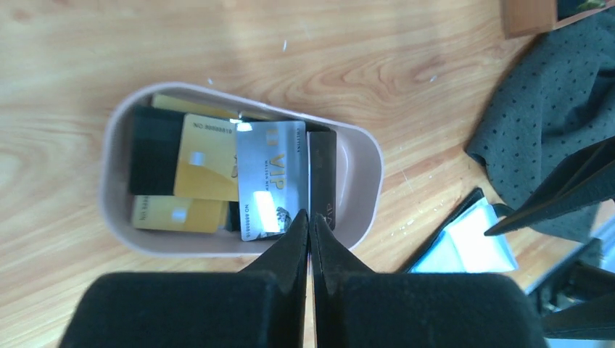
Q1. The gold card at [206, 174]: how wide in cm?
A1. 3.6 centimetres

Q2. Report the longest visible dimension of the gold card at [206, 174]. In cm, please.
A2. 5.4 centimetres

